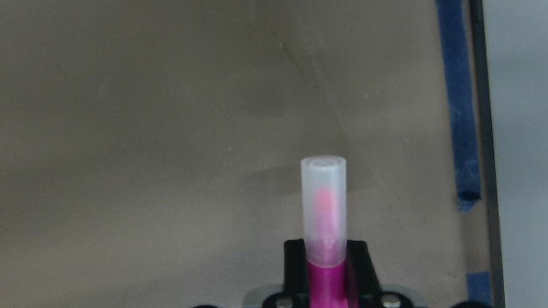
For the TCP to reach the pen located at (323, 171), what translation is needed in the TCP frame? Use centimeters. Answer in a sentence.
My fingers reach the pen once I move 0.2 cm to the left, 3.9 cm up and 0.9 cm back.
